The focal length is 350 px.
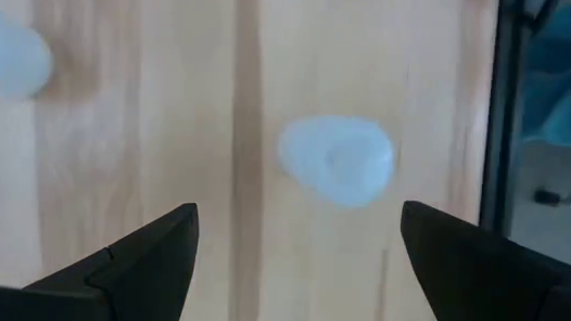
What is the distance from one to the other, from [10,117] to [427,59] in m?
0.21

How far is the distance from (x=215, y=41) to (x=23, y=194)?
115 millimetres

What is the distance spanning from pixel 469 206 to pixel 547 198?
2.01 inches

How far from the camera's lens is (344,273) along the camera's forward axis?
0.20 m

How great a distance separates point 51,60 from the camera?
0.15 metres

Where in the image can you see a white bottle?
(335, 159)

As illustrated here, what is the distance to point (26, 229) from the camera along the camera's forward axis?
159mm

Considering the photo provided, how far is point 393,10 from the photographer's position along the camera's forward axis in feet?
0.61

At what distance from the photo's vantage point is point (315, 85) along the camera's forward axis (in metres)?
0.18

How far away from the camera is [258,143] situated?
0.18 m

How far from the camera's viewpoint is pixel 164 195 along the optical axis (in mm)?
171

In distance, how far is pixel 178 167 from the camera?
171 millimetres

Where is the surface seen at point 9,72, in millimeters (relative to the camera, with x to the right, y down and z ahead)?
(-99, -32, 120)

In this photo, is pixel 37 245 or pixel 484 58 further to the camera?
pixel 484 58

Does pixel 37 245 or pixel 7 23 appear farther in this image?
pixel 37 245

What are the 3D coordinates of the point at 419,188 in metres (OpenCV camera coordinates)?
(0.075, 0.016, 0.201)

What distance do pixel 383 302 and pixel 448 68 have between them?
13.6 centimetres

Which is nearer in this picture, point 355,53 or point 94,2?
point 94,2
